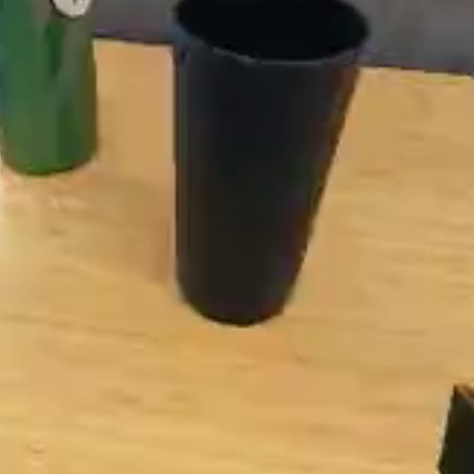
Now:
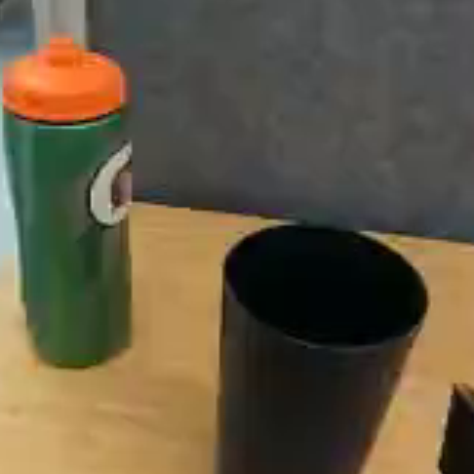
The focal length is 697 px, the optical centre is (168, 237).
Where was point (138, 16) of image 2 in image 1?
out of view
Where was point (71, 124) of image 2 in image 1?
out of view
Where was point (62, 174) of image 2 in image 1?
out of view
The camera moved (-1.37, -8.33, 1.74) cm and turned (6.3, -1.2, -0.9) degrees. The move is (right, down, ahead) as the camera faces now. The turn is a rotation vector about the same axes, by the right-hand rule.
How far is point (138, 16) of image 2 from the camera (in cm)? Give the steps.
In image 1: out of view, so can't triangulate
Estimated depth ≈ 58.7 cm
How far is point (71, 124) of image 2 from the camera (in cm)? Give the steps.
In image 1: out of view, so can't triangulate
Estimated depth ≈ 38.2 cm
